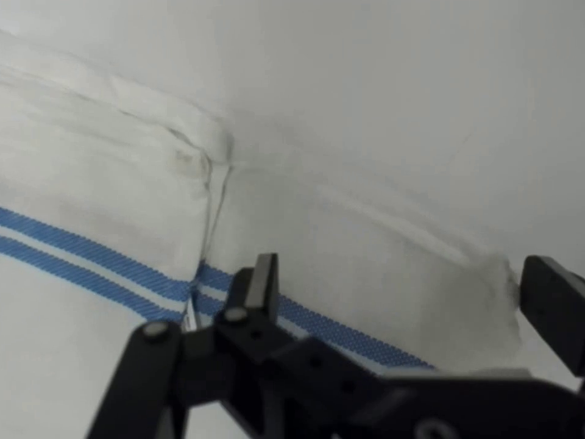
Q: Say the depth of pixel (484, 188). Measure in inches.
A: Roughly 6.9 in
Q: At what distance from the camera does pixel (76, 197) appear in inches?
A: Roughly 8.6 in
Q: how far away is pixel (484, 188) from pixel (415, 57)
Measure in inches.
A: Roughly 2.3 in
